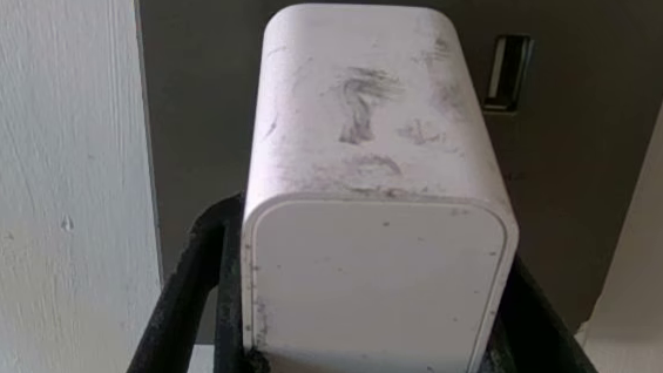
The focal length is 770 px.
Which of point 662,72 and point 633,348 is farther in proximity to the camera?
point 633,348

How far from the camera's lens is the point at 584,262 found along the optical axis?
15.5cm

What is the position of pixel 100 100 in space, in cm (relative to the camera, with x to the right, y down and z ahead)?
(-4.5, -1.7, 14.8)

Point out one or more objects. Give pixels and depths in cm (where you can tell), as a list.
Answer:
- white adapter (377,293)
- dark grey wall socket (606,60): 13.5 cm

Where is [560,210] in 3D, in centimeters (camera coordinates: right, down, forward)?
(4.3, 0.5, 14.9)

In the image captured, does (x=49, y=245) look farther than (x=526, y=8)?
Yes

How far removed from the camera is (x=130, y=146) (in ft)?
0.499

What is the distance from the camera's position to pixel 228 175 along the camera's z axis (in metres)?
0.144

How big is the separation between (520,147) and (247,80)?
0.051 m

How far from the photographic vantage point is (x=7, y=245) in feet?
0.539

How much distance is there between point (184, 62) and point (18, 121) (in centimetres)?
4.0

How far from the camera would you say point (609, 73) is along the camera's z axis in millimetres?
136

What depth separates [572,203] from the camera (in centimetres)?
14.8

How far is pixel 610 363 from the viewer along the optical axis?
0.605ft

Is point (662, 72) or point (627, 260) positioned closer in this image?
point (662, 72)

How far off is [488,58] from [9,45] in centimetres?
8.7

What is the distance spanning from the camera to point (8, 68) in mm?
145

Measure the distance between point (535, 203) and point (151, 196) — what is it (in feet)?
0.251
